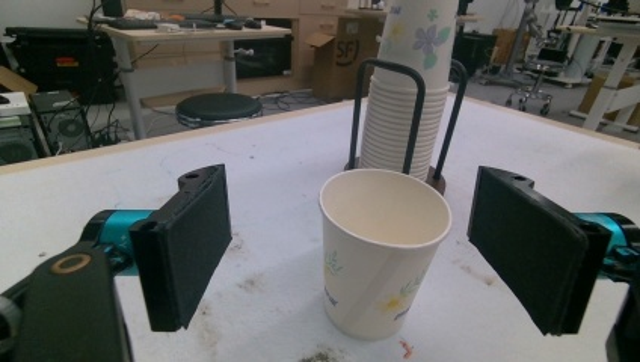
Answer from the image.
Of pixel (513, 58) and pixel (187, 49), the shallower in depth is pixel (187, 49).
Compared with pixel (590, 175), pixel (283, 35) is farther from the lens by 1.2 meters.
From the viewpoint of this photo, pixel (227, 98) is 1.3 meters away.
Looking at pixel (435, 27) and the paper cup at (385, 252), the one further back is pixel (435, 27).
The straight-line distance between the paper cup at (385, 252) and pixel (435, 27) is 0.2 meters.
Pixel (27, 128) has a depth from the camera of 1.1 meters.
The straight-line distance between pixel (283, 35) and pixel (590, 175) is 1.5 meters.
